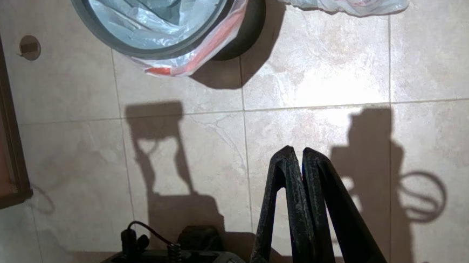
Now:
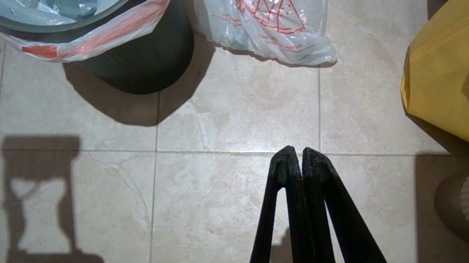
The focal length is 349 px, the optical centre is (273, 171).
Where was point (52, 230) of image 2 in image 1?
[174, 178]
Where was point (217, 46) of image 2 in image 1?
[287, 4]
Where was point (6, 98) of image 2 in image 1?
[119, 74]
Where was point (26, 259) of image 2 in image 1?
[160, 200]
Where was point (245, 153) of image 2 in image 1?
[321, 106]
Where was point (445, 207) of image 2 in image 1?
out of view
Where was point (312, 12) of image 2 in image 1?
out of view
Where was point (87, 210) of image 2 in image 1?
[197, 162]
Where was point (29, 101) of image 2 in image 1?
[137, 75]
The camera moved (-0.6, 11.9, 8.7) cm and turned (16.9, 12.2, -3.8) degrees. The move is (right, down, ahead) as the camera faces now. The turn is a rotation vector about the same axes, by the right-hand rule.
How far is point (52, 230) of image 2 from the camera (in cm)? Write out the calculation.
Same point in image 1: (174, 178)
Lens distortion: small
Corrected for the turn = (174, 178) rotated by (-16.9, -12.2, 3.8) degrees = (75, 280)
Disparity in y = 280 - 230 = 50 px
Pixels from centre = 280 - 171 = 109 px
Depth = (focal length * move down - pixels from centre * move ahead) / disparity = (349 * 11.9 - 109 * 8.7) / 50 = (4153.1 - 948.3) / 50 = 3204.8 / 50 = 64.1 cm
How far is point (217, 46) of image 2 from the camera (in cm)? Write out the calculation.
Same point in image 1: (287, 4)
Lens distortion: small
Corrected for the turn = (287, 4) rotated by (-16.9, -12.2, 3.8) degrees = (221, 116)
Disparity in y = 116 - 46 = 70 px
Pixels from centre = 116 - 171 = -55 px
Depth = (focal length * move down - pixels from centre * move ahead) / disparity = (349 * 11.9 - (-55) * 8.7) / 70 = (4153.1 - (-478.5)) / 70 = 4631.6 / 70 = 66.2 cm
